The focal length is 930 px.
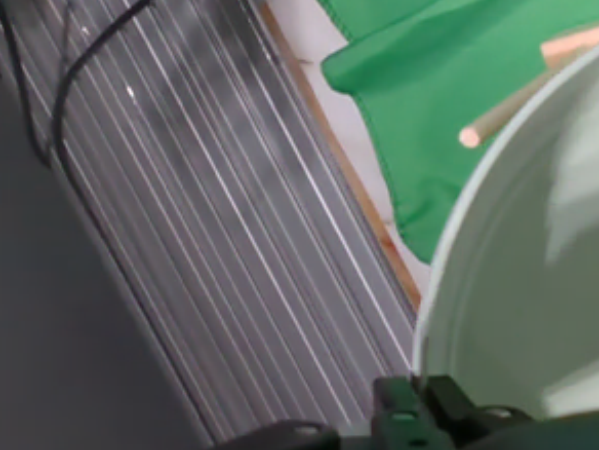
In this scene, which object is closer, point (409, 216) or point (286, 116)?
point (409, 216)

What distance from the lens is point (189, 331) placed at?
800 millimetres

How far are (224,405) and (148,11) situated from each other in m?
0.353

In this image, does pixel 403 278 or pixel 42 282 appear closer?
pixel 403 278

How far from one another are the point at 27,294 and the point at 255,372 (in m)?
0.339

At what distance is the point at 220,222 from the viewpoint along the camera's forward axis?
69.8 cm

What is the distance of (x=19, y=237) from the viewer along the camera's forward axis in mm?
956

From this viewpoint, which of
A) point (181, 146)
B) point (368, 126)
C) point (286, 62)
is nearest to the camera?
point (368, 126)

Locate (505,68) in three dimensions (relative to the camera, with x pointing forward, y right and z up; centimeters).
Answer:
(45.2, 10.0, 7.6)

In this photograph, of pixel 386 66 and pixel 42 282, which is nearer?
pixel 386 66

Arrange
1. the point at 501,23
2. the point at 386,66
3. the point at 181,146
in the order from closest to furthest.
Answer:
1. the point at 501,23
2. the point at 386,66
3. the point at 181,146

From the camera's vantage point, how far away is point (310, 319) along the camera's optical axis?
673 millimetres

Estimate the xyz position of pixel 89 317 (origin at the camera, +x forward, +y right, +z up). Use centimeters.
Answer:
(92.6, -21.1, -9.2)

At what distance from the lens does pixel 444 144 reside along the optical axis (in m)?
0.498

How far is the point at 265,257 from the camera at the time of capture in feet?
2.223

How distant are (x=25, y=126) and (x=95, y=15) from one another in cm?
14.2

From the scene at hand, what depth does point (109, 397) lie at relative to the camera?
968 mm

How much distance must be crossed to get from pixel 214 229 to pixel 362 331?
14.5cm

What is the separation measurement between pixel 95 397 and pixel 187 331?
25.2cm

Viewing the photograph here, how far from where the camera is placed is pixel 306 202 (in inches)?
24.28

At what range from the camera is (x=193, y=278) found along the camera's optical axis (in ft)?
2.487

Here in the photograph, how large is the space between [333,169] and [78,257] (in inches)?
15.06

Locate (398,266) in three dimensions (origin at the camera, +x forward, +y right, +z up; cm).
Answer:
(58.4, 6.2, -2.5)
